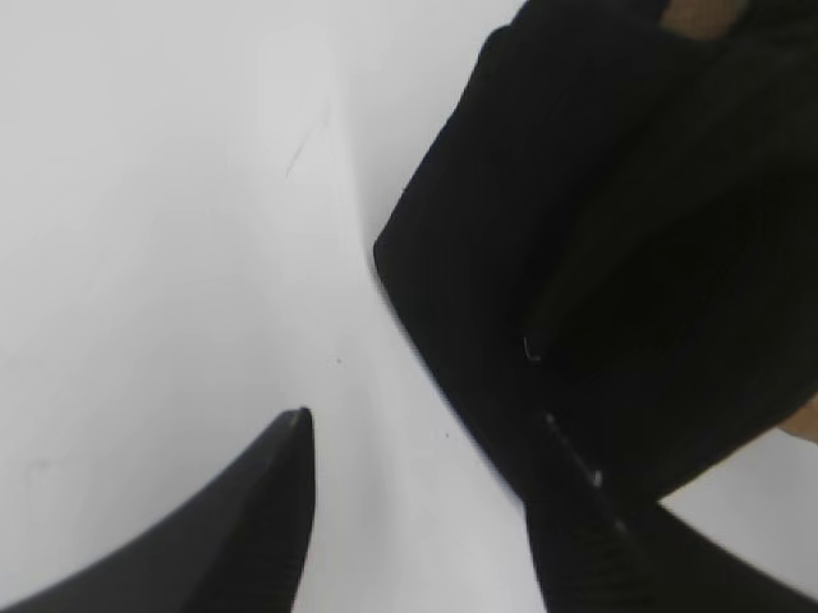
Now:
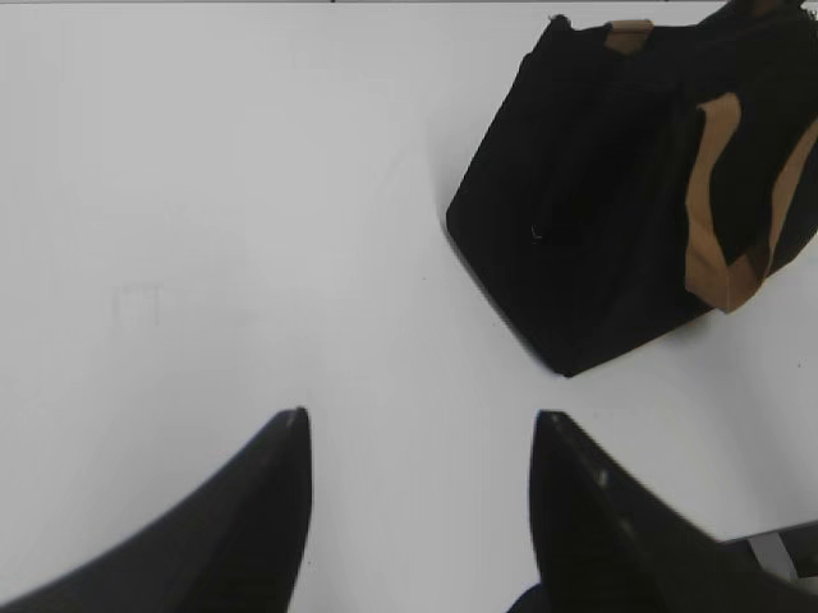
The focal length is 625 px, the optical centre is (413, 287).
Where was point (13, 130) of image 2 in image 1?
out of view
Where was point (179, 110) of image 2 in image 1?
out of view
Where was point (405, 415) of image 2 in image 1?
out of view
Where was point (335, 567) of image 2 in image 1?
out of view
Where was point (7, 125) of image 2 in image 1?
out of view
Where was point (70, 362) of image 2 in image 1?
out of view
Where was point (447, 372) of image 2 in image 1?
hidden
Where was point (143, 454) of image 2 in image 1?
out of view
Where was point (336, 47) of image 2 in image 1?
out of view
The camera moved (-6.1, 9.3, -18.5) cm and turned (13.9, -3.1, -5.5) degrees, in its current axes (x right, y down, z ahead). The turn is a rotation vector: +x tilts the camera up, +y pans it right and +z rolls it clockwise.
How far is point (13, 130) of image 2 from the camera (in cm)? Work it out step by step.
In image 1: out of view, so can't triangulate
Estimated depth ≈ 47.6 cm
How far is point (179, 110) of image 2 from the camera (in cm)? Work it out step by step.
In image 1: out of view, so can't triangulate
Estimated depth ≈ 50.5 cm
